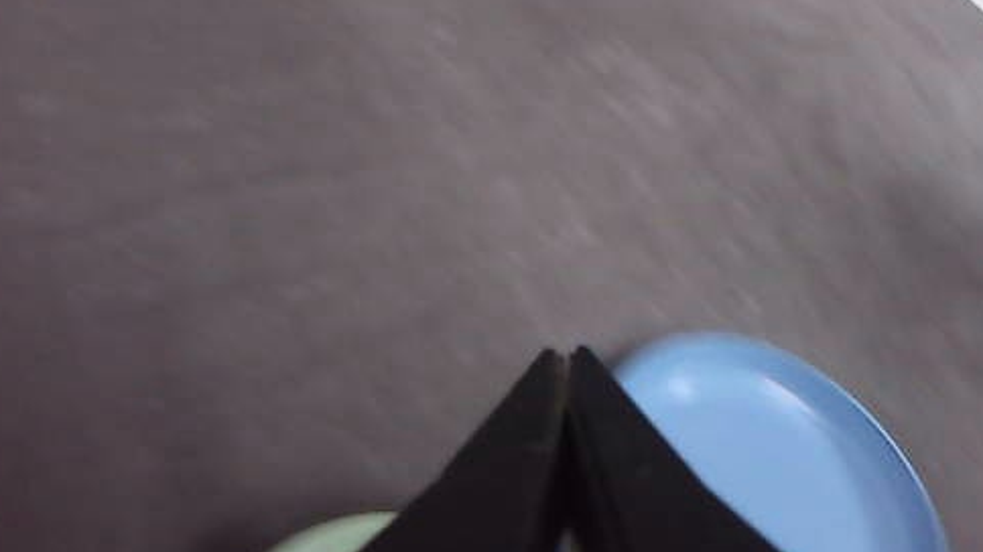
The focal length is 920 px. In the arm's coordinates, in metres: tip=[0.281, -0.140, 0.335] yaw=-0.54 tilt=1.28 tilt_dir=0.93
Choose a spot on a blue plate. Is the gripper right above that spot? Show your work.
Blue plate: at (778, 479)
Where the gripper would land: below the picture
Offset right in the picture ≈ 0.204 m
Offset up in the picture ≈ 0.202 m
Picture right, in the arm's axes = (cos(yaw), sin(yaw)) = (cos(-0.54), sin(-0.54)) = (0.858, -0.514)
Picture up, in the arm's axes = (-sin(yaw), cos(yaw)) = (0.514, 0.858)
Move = offset right × picture right + offset up × picture up = 0.204 × (0.858, -0.514) + 0.202 × (0.514, 0.858) = (0.279, 0.068) m
Goal = tip + move = (0.281, -0.140) + (0.279, 0.068) = (0.560, -0.072) m
Distance to move = √(0.279² + 0.068²) = 0.287 m
Lined up (within 0.02 m)? 0.287 ≥ 0.02, so no
